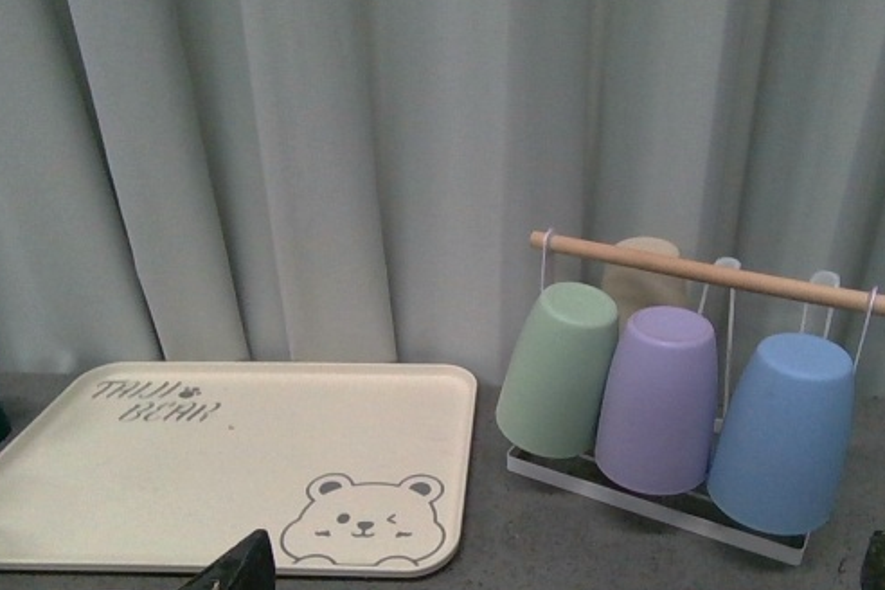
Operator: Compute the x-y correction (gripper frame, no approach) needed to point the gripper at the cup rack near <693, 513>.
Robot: Shift 13.1 centimetres to the right and 26.0 centimetres down.
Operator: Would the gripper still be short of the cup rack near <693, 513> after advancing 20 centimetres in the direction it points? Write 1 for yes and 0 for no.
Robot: 1
